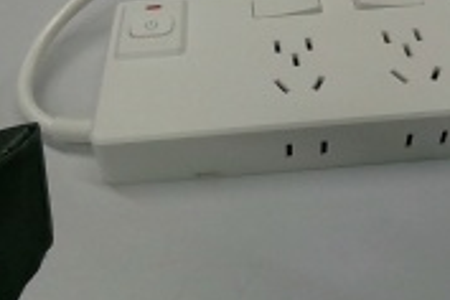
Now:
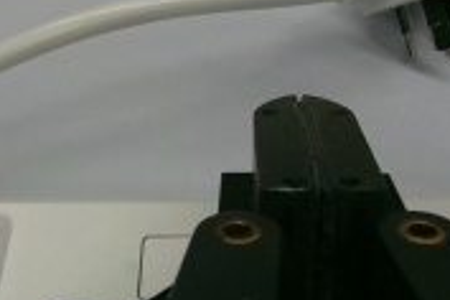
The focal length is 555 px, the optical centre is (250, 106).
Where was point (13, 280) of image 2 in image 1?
[194, 16]
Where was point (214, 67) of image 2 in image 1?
out of view
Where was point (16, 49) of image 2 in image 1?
out of view
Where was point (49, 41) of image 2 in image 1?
out of view
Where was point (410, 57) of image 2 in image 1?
out of view
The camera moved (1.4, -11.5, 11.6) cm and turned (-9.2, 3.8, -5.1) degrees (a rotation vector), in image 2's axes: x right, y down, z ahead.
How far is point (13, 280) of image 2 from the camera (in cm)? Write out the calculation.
Same point in image 1: (194, 16)
Lens distortion: small
With the camera's turn undone = (194, 16) rotated by (9.2, -3.8, 5.1) degrees = (166, -87)
Shift in y = -87 - 280 = -367 px
Pixels from centre = -87 - 106 = -193 px
Depth = (focal length × move down - pixels from centre × move ahead) / shift = (555 × (-11.5) - (-193) × 11.6) / (-367) = (-6382.5 - (-2238.8)) / (-367) = -4143.7 / (-367) = 11.3 cm
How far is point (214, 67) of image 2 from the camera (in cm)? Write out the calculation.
Same point in image 1: out of view, so can't triangulate
Depth ≈ 18.0 cm
